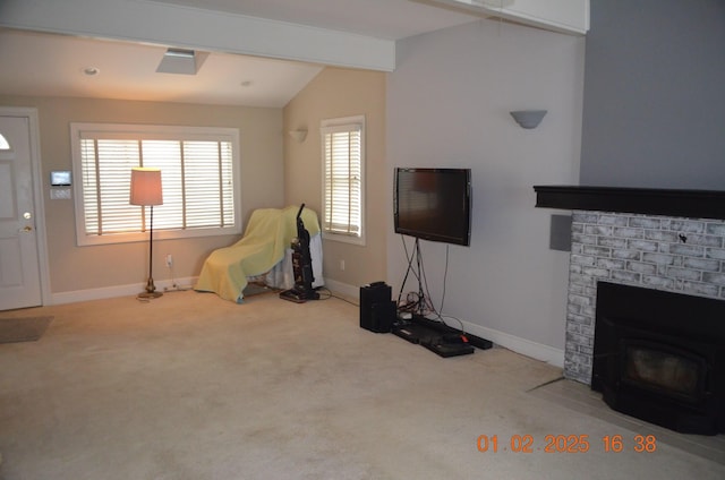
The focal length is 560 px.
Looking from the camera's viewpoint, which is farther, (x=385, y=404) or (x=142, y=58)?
(x=142, y=58)

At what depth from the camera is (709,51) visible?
3086 mm

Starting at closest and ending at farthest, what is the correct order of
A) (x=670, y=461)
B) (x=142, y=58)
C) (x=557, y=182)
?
(x=670, y=461), (x=557, y=182), (x=142, y=58)

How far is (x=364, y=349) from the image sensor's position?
4555 millimetres

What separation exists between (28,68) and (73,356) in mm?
2672

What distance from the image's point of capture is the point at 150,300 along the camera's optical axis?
20.3ft

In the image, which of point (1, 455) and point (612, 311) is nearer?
point (1, 455)

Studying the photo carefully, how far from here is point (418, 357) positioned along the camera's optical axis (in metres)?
4.36

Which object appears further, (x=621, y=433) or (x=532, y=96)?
(x=532, y=96)

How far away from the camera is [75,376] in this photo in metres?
4.02

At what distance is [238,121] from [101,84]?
1.73 m

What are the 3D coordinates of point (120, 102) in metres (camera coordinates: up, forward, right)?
(1.53, 6.17, -2.68)

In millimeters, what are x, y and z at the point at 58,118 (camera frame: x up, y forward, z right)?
(1279, 5852, -3195)

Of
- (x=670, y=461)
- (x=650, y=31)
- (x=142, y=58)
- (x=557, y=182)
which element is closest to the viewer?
(x=670, y=461)

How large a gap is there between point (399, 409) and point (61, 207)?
450 cm

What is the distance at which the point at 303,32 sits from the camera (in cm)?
465

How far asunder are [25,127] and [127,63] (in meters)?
1.37

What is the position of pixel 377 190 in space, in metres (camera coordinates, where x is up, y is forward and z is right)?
(0.51, 5.79, 0.16)

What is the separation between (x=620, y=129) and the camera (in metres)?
3.56

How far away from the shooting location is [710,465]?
2762 millimetres

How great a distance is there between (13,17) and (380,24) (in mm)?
2662

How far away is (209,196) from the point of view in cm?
691

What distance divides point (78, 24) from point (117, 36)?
24cm
